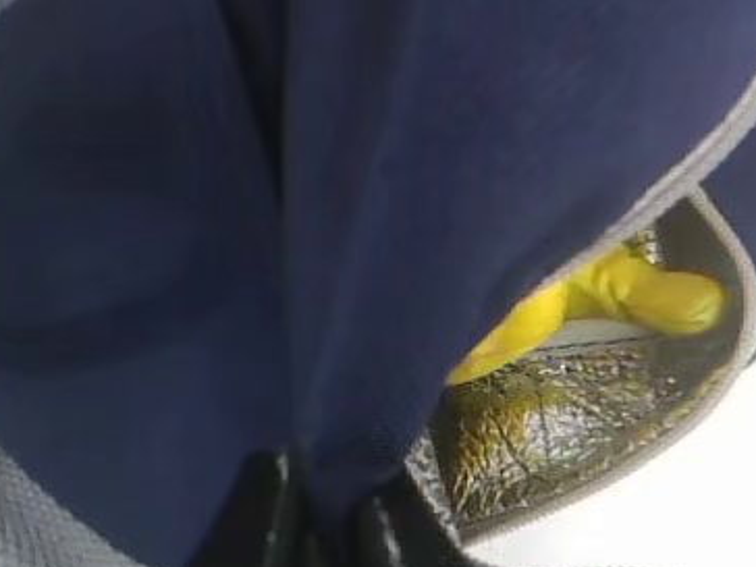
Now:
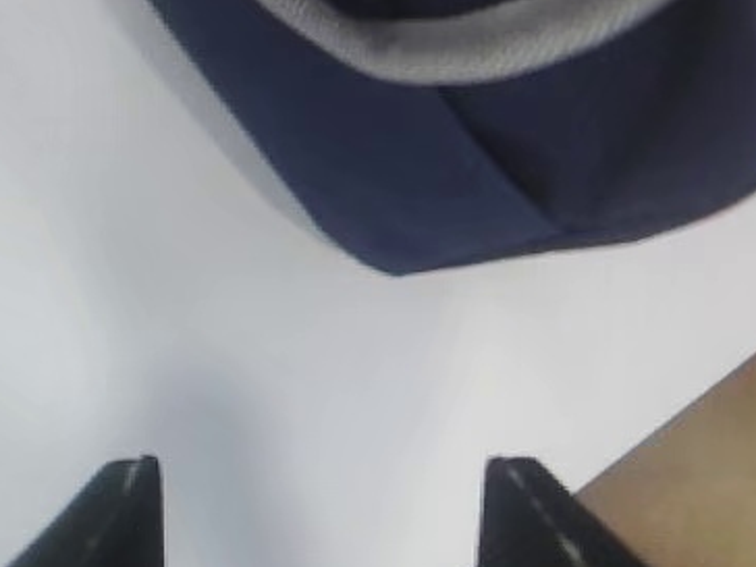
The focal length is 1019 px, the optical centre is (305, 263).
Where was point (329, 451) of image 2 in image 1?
out of view
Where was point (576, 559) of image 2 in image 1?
on the gripper
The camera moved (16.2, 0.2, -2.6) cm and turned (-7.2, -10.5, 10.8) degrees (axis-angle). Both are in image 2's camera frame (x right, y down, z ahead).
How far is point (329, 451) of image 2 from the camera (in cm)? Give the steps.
Same point in image 1: out of view, so can't triangulate
Depth by eye ≈ 37.9 cm
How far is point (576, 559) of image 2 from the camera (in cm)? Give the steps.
Same point in image 1: it moves with the camera, so can't triangulate
Depth by eye ≈ 9.2 cm
